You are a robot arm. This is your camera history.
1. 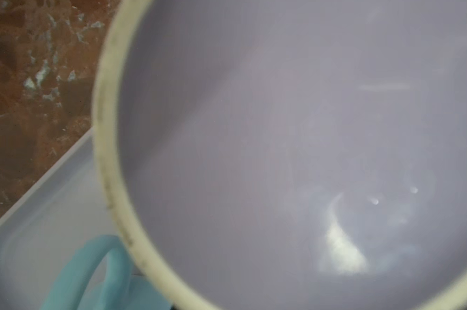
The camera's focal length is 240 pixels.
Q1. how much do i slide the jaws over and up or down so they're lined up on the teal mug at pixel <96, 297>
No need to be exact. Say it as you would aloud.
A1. left by six centimetres, down by three centimetres

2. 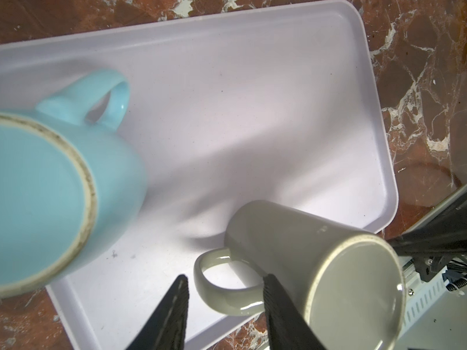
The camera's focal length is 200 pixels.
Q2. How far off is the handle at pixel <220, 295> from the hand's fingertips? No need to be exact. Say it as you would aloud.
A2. three centimetres

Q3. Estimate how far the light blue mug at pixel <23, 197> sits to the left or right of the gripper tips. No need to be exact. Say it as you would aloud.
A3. left by seven centimetres

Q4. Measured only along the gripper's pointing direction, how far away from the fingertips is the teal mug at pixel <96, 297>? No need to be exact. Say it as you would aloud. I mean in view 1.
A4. one centimetre

